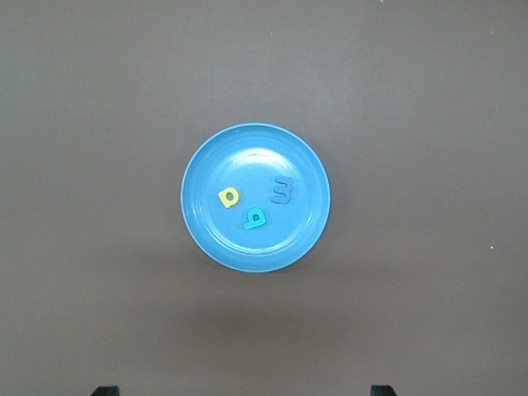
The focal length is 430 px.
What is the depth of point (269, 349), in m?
0.619
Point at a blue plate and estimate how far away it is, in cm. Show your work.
Pixel: (254, 191)
Edge pixels: (180, 198), (329, 198)
Size in the image = 329 - 180 = 149 px
Actual size ≈ 19.7 cm
Distance = focal length * actual size / size in the image = 430 * 19.7 / 149 = 56.9 cm
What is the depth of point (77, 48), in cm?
55.2
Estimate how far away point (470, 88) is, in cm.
55.9
